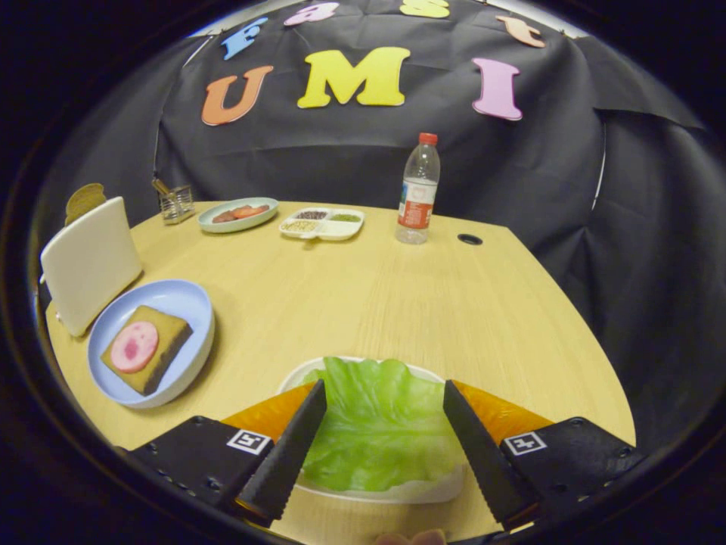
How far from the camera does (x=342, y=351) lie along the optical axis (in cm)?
22.7

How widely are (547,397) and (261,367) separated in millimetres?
277

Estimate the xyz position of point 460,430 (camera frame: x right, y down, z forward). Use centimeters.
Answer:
(4.8, 9.7, 9.5)

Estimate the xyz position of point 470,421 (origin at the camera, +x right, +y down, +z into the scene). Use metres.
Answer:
(0.048, 0.081, 0.085)

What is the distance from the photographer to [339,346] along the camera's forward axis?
0.765ft

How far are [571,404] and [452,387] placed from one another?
0.157 meters

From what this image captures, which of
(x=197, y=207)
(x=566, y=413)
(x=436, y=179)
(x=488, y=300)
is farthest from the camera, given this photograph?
(x=197, y=207)

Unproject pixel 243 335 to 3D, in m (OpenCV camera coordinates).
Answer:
(-0.137, 0.079, 0.242)

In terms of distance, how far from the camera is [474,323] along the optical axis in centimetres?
25.5

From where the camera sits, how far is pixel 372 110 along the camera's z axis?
1.962 feet

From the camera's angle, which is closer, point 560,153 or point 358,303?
point 358,303

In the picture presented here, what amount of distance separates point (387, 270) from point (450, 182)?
514mm

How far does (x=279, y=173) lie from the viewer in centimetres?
75.7

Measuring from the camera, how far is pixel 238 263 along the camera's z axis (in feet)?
1.284

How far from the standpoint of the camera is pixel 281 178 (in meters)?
0.766

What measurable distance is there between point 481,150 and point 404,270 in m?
0.581

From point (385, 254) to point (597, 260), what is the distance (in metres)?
0.724

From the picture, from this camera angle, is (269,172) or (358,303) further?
(269,172)

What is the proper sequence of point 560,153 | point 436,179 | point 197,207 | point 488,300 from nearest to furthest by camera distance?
point 488,300 → point 436,179 → point 560,153 → point 197,207

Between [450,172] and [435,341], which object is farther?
[450,172]

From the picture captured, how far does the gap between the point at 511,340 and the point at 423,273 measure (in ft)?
0.582

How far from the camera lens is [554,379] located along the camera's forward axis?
164 millimetres

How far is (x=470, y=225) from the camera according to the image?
59.8 cm
